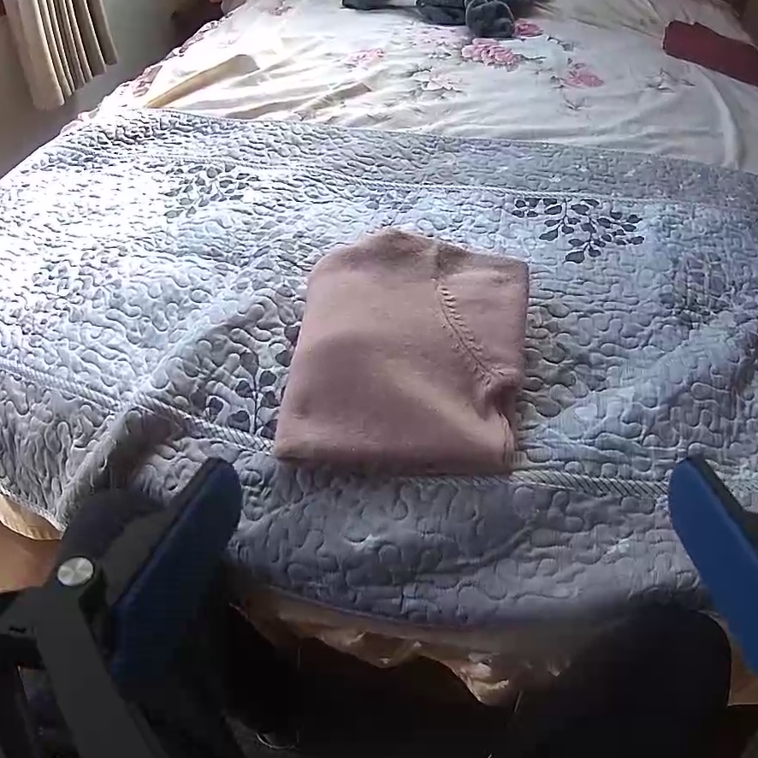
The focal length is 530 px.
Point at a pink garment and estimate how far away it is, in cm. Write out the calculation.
Pixel: (406, 352)
Edge pixels: (298, 339), (523, 364)
Span in pixels = √((523 - 298)² + (364 - 339)²) = 226 px
Physical span ≈ 21.7 cm
Depth = focal length · physical span / span in pixels = 530 · 21.7 / 226 = 50.9 cm
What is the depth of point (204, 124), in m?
0.90
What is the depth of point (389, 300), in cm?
51.9
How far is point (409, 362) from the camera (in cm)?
48.0
